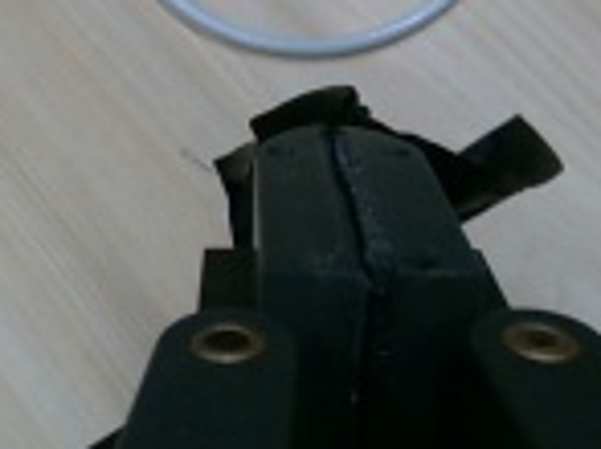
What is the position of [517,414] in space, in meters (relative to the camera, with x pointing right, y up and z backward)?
(0.015, -0.014, -0.066)

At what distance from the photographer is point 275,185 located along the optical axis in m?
0.10

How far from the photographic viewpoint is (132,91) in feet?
0.96

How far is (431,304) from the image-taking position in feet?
0.26

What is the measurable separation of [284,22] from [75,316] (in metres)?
0.12

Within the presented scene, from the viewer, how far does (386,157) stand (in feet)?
0.37

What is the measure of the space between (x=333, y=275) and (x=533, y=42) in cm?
24.2

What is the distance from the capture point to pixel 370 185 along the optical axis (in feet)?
0.32

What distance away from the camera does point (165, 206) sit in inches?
11.09

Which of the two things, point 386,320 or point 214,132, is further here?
point 214,132

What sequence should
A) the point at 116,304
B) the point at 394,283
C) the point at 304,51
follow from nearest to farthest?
the point at 394,283 < the point at 116,304 < the point at 304,51

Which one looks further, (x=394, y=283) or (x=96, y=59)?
(x=96, y=59)

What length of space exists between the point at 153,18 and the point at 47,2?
3.8 centimetres

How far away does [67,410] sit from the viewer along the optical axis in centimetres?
26.2

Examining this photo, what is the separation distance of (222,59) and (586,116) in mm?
121

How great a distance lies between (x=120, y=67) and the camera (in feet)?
0.97

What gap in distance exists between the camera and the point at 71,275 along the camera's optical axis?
27.4 centimetres

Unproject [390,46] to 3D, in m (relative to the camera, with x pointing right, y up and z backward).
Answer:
(0.030, 0.061, -0.299)

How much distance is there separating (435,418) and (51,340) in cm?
20.6

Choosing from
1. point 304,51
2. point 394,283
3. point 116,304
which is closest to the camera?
point 394,283

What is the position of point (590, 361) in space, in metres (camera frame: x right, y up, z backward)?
(0.023, -0.011, -0.072)

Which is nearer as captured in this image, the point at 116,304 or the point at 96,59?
the point at 116,304

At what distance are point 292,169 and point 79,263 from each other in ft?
0.60
